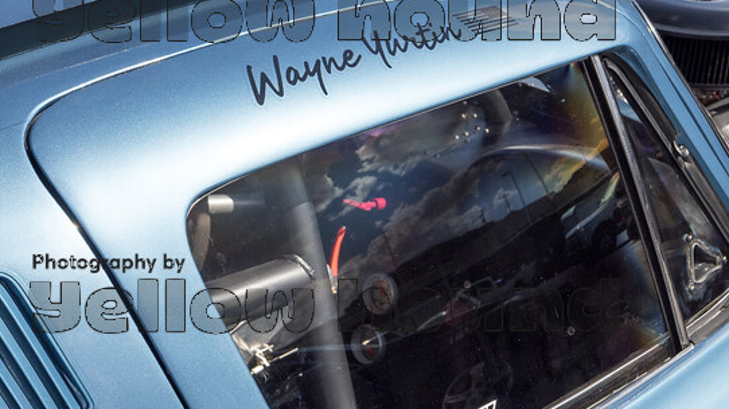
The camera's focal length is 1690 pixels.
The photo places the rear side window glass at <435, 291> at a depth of 2.20 m.
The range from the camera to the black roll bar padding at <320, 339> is 2.10 m.
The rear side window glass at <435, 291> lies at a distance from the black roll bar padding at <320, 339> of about 0.19 m.
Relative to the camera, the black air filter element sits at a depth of 3.67 m.
